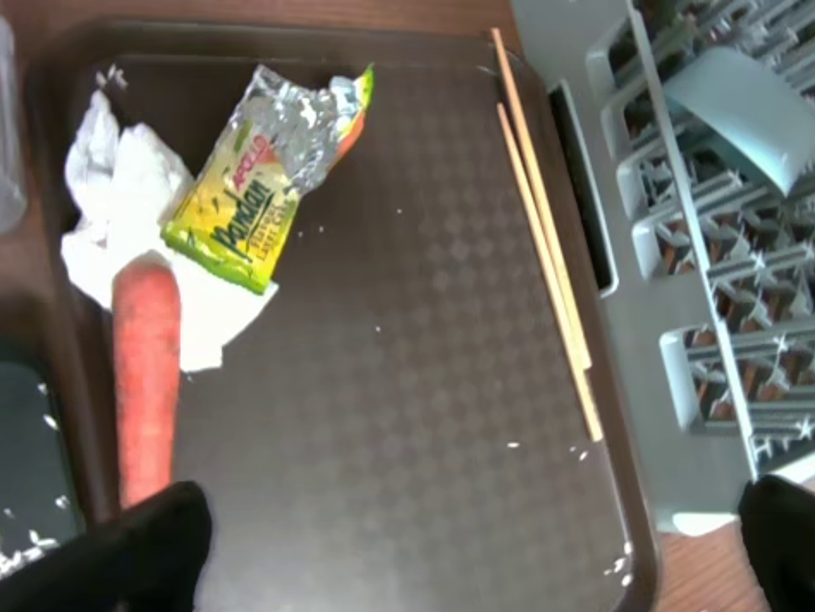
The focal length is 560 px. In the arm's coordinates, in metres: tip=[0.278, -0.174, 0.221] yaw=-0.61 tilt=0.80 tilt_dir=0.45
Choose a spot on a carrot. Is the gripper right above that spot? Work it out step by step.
Carrot: pixel (147, 289)
Spot straight below the gripper: (284, 456)
Error right in the picture ≈ -0.069 m
Error up in the picture ≈ 0.075 m
Picture right, in the arm's axes = (cos(yaw), sin(yaw)) = (cos(-0.61), sin(-0.61)) = (0.820, -0.573)
Picture up, in the arm's axes = (-sin(yaw), cos(yaw)) = (0.573, 0.820)
Move = error right · picture right + error up · picture up = -0.069 · (0.820, -0.573) + 0.075 · (0.573, 0.820) = (-0.014, 0.101) m
Goal = tip + move = (0.278, -0.174) + (-0.014, 0.101) = (0.264, -0.073) m
Distance to move = √((-0.014)² + 0.101²) = 0.102 m
Lined up (within 0.02 m)? 0.102 ≥ 0.02, so no
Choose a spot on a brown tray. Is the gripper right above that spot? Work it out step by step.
Brown tray: pixel (391, 516)
Spot straight below the gripper: (284, 456)
Error right in the picture ≈ 0.060 m
Error up in the picture ≈ -0.034 m
Picture right, in the arm's axes = (cos(yaw), sin(yaw)) = (cos(-0.61), sin(-0.61)) = (0.820, -0.573)
Picture up, in the arm's axes = (-sin(yaw), cos(yaw)) = (0.573, 0.820)
Move = error right · picture right + error up · picture up = 0.060 · (0.820, -0.573) + (-0.034) · (0.573, 0.820) = (0.030, -0.062) m
Goal = tip + move = (0.278, -0.174) + (0.030, -0.062) = (0.308, -0.236) m
Distance to move = √(0.030² + (-0.062)²) = 0.069 m
Lined up (within 0.02 m)? 0.069 ≥ 0.02, so no
